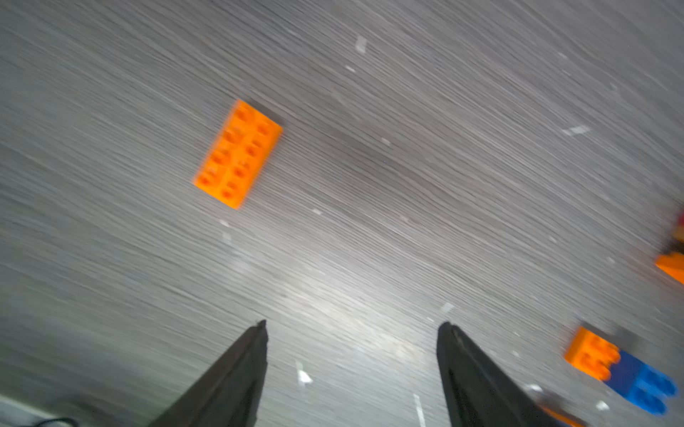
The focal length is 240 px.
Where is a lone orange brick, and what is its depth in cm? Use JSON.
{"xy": [237, 153], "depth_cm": 16.2}
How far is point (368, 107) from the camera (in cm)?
17.9
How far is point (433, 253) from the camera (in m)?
0.193
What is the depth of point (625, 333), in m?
0.218
